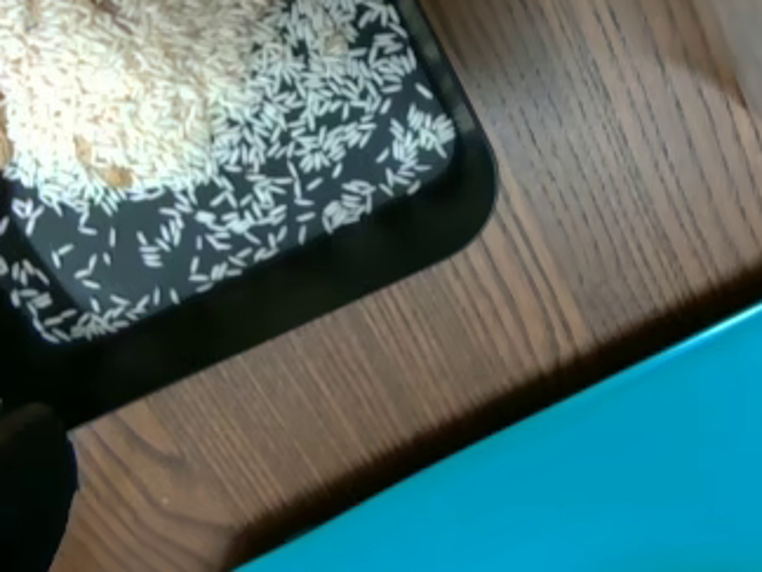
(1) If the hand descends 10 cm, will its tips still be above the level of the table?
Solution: yep
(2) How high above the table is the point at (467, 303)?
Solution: ~0.0 cm
